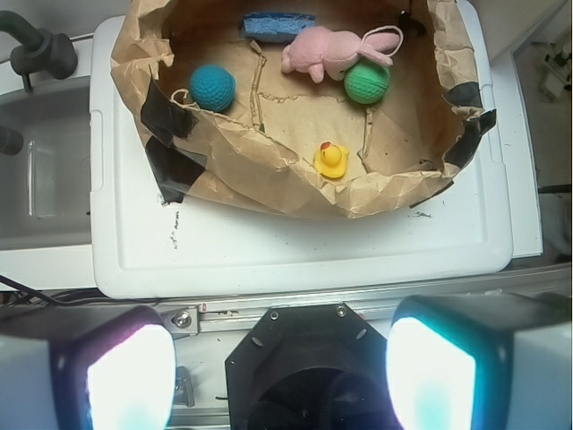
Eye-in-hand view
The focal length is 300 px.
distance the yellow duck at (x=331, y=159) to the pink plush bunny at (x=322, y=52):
4 inches.
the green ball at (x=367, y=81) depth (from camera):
10 inches.
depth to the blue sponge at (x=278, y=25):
11 inches.
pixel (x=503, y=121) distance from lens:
11 inches.
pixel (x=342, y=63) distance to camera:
10 inches.
